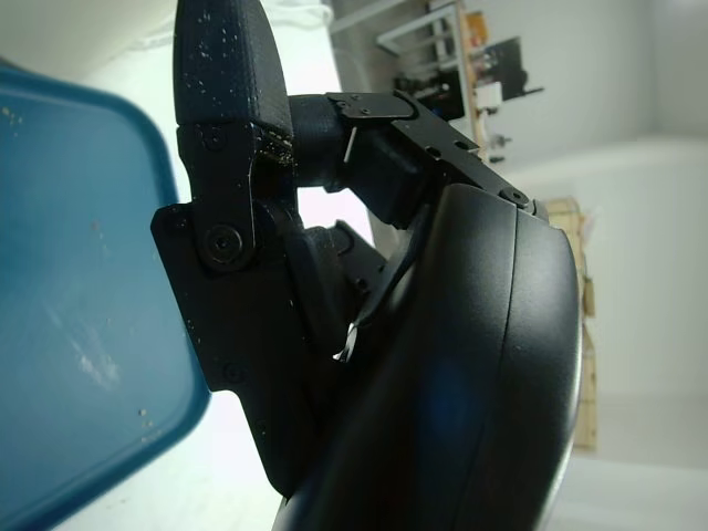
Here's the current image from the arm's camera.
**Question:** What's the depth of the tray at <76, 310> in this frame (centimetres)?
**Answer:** 20 centimetres.

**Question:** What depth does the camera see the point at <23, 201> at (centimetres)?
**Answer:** 18 centimetres.

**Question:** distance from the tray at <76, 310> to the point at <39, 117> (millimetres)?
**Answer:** 113 millimetres.

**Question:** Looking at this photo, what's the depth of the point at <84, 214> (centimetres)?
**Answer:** 20 centimetres.

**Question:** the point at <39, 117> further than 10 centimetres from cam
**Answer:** Yes.

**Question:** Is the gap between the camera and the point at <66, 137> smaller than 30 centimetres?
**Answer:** Yes.

